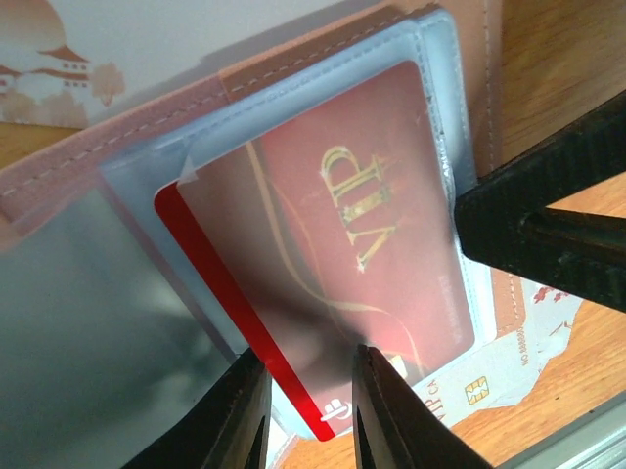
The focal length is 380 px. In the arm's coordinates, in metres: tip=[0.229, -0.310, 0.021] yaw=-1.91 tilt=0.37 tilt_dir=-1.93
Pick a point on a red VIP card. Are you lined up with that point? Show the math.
Red VIP card: at (316, 230)
Where the gripper would land: (312, 367)
Offset right in the image ≈ 0.000 m
Offset up in the image ≈ 0.038 m
Image right, in the arm's axes = (cos(yaw), sin(yaw)) = (cos(-1.91), sin(-1.91)) = (-0.333, -0.943)
Image up, in the arm's axes = (-sin(yaw), cos(yaw)) = (0.943, -0.333)
Move = offset right * image right + offset up * image up = 0.000 * (-0.333, -0.943) + 0.038 * (0.943, -0.333) = (0.036, -0.013) m
New position = tip + move = (0.229, -0.310) + (0.036, -0.013) = (0.265, -0.323) m
Distance to move = sqrt(0.036^2 + (-0.013)^2) = 0.038 m
Lined up (within 0.02 m)? 0.038 >= 0.02, so no
